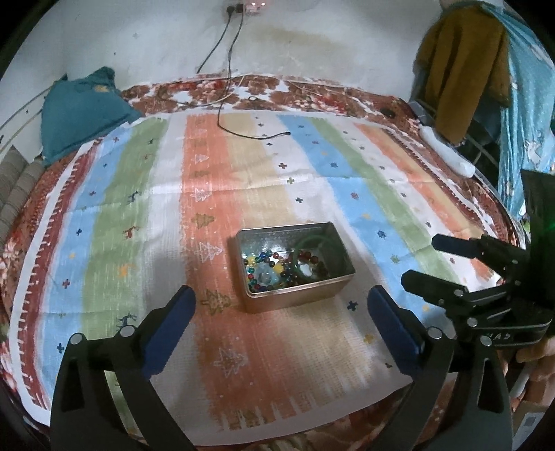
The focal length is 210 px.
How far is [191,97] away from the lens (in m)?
0.68

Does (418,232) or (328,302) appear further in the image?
(418,232)

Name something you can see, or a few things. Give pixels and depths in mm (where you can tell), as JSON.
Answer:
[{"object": "green bangle", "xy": [305, 243]}, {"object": "multicoloured bead bracelet", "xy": [260, 269]}, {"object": "dark red bead bracelet", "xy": [309, 260]}, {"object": "teal pillow", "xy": [76, 111]}, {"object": "striped cloth", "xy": [243, 180], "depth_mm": 430}, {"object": "black cable", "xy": [259, 138]}]

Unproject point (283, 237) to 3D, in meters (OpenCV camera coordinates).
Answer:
(0.003, 0.011, 0.300)

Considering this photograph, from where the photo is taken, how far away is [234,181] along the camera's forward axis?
0.42 m

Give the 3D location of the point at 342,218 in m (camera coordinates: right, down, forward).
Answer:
(0.120, -0.020, 0.408)

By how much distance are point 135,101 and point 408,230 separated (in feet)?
3.44

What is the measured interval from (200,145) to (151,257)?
0.33m

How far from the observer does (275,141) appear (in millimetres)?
559

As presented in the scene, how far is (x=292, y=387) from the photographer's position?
19.8 cm

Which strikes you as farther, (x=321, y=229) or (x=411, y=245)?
(x=411, y=245)

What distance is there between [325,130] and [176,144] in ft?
1.60

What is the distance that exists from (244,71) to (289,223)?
896mm

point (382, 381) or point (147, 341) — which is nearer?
point (147, 341)

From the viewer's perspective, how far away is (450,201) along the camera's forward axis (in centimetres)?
57.4

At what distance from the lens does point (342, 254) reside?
28.1 cm

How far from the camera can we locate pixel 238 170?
1.468 feet

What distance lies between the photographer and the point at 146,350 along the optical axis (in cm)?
5.8
